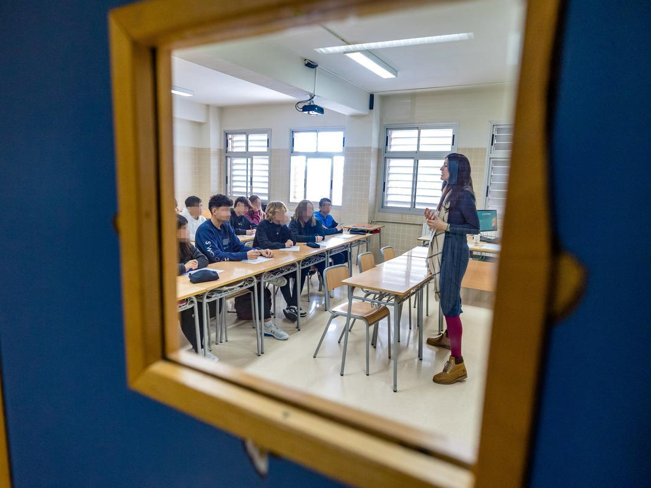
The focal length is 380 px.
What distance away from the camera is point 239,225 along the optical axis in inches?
227

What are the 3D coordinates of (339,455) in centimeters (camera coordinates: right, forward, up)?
(2, 60, -33)

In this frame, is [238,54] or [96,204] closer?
[96,204]

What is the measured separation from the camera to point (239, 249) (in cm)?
416

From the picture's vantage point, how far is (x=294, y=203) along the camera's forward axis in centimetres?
833

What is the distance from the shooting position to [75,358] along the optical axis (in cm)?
97

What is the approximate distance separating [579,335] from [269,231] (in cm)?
430

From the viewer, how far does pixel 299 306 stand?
403cm

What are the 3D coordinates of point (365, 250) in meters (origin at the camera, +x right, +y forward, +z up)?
(0.73, 6.99, -0.12)

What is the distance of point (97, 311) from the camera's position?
900 mm

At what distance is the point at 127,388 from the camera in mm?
890

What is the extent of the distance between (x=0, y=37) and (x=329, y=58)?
15.0ft

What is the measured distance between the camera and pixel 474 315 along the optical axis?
4.63 meters

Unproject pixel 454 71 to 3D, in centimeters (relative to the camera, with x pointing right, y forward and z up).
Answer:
(178, 534, 239)

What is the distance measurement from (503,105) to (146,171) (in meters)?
6.20

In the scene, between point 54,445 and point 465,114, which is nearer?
point 54,445

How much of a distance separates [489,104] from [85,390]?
6.71 metres

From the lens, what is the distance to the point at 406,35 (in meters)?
4.00

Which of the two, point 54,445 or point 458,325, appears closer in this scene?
point 54,445

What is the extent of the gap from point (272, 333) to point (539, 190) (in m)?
3.66

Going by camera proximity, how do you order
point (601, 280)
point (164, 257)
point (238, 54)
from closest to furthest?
point (601, 280)
point (164, 257)
point (238, 54)

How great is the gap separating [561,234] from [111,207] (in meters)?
0.83

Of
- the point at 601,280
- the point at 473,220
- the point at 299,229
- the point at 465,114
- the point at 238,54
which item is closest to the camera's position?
the point at 601,280
